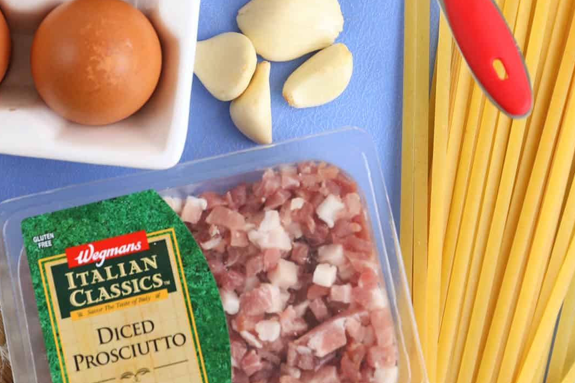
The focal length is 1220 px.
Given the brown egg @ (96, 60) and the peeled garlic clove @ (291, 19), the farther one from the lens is the peeled garlic clove.
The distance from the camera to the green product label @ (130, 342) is 43.3 cm.
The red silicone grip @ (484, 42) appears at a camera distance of 41.7 cm.
